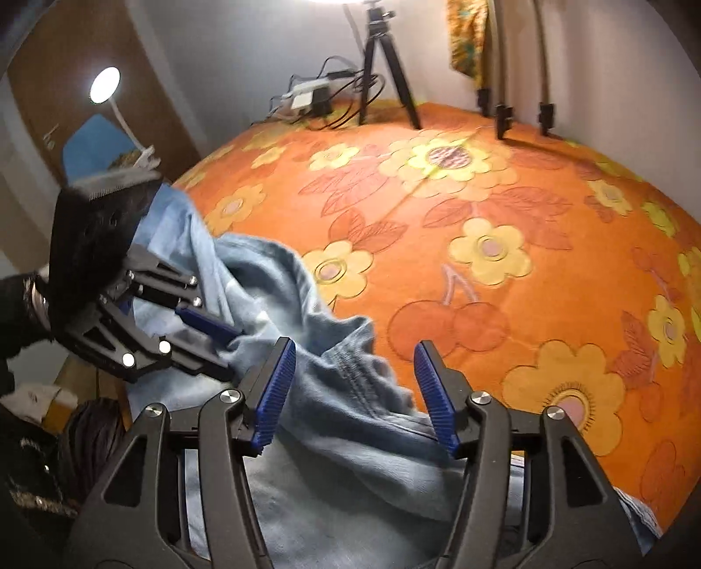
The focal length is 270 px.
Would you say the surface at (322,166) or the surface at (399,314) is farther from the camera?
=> The surface at (322,166)
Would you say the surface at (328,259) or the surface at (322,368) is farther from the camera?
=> The surface at (328,259)
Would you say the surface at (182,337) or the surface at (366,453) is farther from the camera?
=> The surface at (182,337)
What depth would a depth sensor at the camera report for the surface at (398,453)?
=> ~0.101 meters
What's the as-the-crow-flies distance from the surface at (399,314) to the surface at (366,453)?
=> ~0.099 meters
